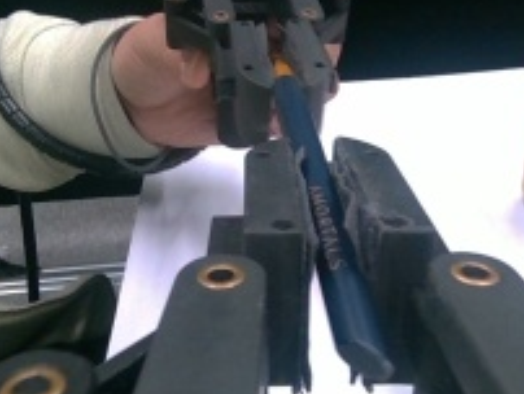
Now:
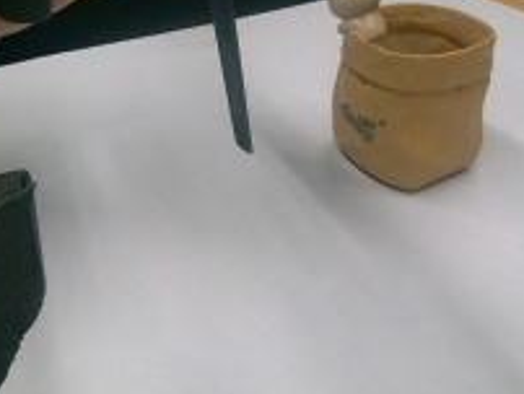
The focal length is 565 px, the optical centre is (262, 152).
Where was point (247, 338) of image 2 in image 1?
hidden
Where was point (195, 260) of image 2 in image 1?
hidden
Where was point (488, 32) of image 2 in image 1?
out of view
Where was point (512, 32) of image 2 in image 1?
out of view
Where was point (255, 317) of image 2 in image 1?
hidden
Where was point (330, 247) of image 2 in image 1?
hidden
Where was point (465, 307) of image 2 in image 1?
out of view
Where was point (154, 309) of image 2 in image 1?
hidden
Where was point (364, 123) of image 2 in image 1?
out of view
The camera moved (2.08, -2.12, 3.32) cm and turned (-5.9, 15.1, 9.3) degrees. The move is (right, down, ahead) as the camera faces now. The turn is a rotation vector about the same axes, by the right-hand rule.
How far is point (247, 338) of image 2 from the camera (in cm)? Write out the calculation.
Match in image 1: hidden, so can't triangulate
Estimated depth ≈ 22.2 cm
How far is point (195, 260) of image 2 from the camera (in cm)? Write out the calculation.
Match in image 1: hidden, so can't triangulate
Estimated depth ≈ 26.3 cm
